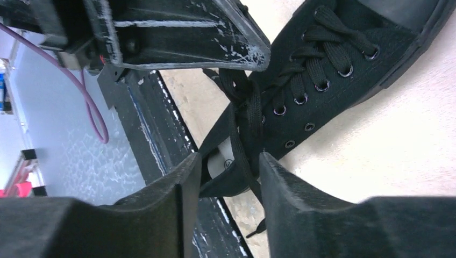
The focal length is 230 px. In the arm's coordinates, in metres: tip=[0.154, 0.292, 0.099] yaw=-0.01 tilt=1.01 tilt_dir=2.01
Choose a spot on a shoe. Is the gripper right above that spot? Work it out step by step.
Shoe: pixel (349, 43)
Where the gripper would land: (254, 152)
Error right in the image ≈ 0.062 m
Error up in the image ≈ 0.071 m
Image right, in the arm's axes = (cos(yaw), sin(yaw)) = (cos(-0.01), sin(-0.01)) = (1.000, -0.010)
Image up, in the arm's axes = (-sin(yaw), cos(yaw)) = (0.010, 1.000)
Move = error right * image right + error up * image up = 0.062 * (1.000, -0.010) + 0.071 * (0.010, 1.000) = (0.063, 0.070) m
Goal = tip + move = (0.154, 0.292) + (0.063, 0.070) = (0.217, 0.362) m
Distance to move = sqrt(0.063^2 + 0.070^2) = 0.094 m
Lined up (within 0.02 m)? 0.094 >= 0.02, so no
